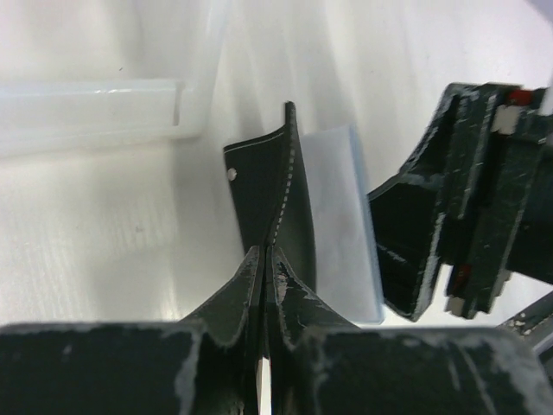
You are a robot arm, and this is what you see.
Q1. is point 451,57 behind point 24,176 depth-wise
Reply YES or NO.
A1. YES

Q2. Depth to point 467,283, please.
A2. 15.7 centimeters

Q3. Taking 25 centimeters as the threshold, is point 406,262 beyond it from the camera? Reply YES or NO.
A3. NO

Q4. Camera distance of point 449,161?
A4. 14.1 centimeters

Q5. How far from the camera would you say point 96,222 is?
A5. 17.4 centimeters

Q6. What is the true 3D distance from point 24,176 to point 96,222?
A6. 3.5 centimeters

